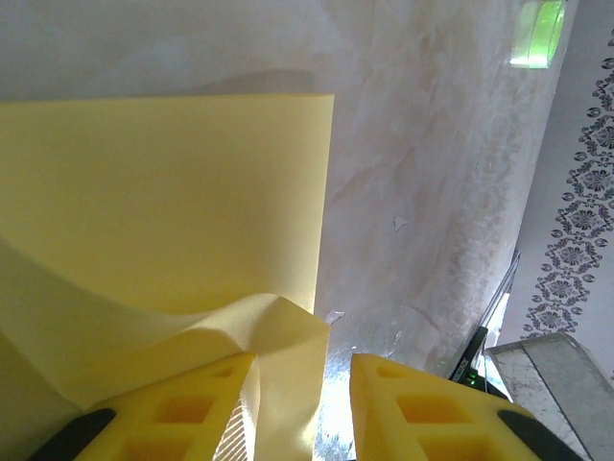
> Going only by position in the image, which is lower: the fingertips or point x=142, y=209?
The fingertips
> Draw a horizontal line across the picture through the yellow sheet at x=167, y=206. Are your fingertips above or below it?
Below
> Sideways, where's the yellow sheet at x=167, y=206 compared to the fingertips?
Left 1.0 in
